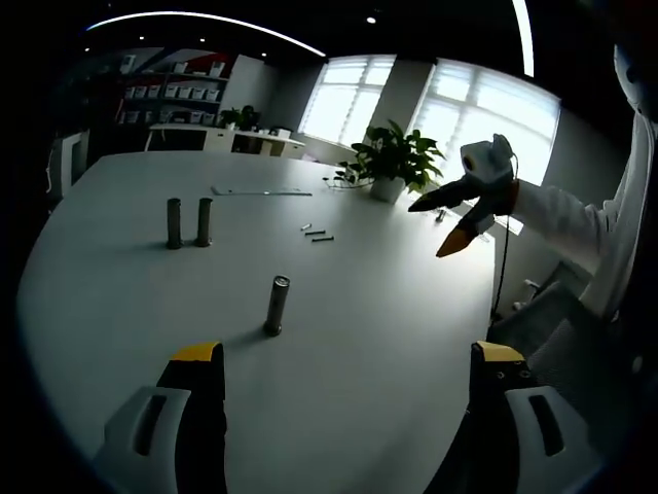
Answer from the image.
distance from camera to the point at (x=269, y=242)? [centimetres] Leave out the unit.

33.1

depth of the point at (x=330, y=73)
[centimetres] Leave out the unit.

325.0

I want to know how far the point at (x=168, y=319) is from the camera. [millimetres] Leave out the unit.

149

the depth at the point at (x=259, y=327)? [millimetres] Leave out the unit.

192

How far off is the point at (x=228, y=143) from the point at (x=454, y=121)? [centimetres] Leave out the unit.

289.2

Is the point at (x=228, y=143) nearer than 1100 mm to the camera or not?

no

